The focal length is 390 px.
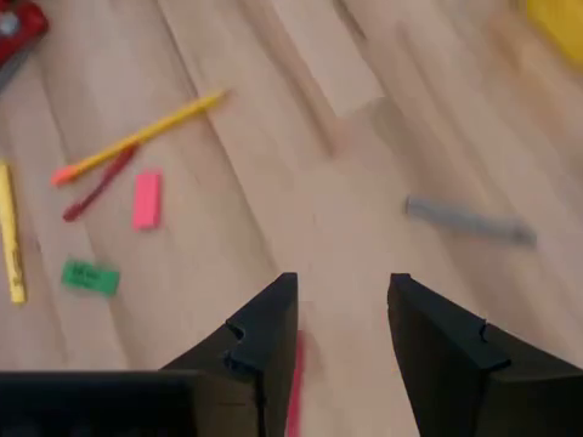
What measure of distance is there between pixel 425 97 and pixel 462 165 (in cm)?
6.1

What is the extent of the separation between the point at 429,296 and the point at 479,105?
247mm

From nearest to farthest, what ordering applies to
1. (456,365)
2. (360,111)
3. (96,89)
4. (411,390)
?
(456,365), (411,390), (360,111), (96,89)

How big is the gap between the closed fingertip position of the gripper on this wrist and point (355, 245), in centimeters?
17.6

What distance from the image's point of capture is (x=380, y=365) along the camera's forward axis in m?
0.26

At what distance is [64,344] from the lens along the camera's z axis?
0.32m

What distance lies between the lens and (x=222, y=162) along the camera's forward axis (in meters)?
0.33

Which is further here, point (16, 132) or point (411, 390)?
point (16, 132)

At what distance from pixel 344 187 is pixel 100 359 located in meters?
0.23

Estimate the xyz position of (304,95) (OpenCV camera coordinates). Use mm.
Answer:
(11, -101, 322)

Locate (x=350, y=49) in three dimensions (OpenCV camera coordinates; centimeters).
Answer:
(4.9, -14.0, 32.2)

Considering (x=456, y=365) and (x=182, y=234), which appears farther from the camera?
(x=182, y=234)

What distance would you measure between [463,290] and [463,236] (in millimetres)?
37

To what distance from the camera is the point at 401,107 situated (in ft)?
0.98

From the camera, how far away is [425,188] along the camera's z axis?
0.28 metres

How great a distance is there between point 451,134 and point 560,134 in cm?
7.4

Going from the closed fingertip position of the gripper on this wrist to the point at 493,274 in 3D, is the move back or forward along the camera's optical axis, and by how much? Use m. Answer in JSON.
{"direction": "forward", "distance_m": 0.146}

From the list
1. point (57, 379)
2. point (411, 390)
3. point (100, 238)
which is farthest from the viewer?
point (100, 238)

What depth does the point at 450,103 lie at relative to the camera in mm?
290

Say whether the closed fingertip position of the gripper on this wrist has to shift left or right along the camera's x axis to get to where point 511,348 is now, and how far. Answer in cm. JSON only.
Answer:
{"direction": "right", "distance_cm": 2.1}

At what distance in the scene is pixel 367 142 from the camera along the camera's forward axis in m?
0.30

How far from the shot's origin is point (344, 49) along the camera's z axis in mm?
324

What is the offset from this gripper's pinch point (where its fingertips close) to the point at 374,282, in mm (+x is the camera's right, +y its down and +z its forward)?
(43, 25, 164)

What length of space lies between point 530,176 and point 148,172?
295mm

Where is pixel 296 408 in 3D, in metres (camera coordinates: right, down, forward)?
(0.004, 0.129, 0.265)

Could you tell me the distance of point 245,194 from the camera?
31.3 cm

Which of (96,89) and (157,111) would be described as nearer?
(157,111)
